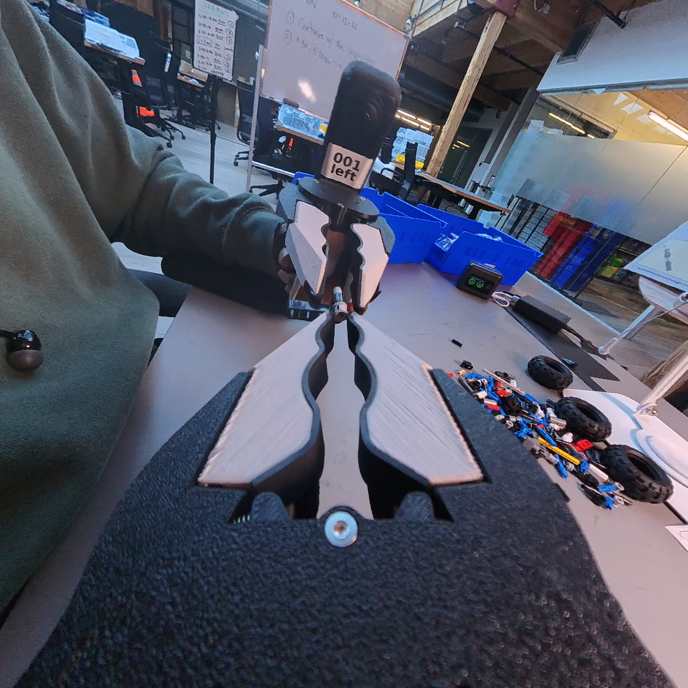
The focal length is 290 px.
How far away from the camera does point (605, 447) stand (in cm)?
30.5

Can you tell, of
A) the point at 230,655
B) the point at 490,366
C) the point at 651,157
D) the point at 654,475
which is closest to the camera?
the point at 230,655

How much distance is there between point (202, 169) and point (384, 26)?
241.0cm

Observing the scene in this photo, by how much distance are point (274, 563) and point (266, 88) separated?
262.1cm

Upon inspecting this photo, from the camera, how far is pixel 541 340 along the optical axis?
54.0cm

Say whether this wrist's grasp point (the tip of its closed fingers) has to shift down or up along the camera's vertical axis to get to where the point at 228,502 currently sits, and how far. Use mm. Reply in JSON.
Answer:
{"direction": "down", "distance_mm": 47}

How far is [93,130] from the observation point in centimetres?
26.0

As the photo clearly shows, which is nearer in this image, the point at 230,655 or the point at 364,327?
the point at 230,655

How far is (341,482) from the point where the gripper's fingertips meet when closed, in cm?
12.4

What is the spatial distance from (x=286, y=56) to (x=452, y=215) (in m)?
1.934

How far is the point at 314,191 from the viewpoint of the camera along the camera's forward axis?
0.231 m

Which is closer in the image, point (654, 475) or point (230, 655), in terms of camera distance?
point (230, 655)

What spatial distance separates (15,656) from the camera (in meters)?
0.110

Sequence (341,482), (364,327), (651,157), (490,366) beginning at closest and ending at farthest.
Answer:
(364,327), (341,482), (490,366), (651,157)

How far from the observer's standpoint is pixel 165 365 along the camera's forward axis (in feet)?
0.781

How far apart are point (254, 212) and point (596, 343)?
11.924 feet

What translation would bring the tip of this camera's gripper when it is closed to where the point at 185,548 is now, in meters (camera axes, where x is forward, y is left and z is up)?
(-0.103, 0.027, -0.049)

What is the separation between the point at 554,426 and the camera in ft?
1.056

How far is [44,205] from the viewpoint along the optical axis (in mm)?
197

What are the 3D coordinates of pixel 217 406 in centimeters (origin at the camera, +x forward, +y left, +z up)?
(8.2, 3.6, -1.8)

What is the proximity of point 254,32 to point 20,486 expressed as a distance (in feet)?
20.662

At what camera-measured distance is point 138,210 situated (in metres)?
0.317

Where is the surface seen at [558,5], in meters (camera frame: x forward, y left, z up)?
(4.151, -3.089, 4.872)

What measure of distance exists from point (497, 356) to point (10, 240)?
1.657 ft

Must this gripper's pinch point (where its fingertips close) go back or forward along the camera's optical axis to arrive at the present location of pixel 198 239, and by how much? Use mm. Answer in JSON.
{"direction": "forward", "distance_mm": 173}

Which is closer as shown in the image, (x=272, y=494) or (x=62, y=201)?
(x=272, y=494)

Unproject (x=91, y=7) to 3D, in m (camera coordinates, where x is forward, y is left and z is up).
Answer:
(3.924, 3.436, 4.576)
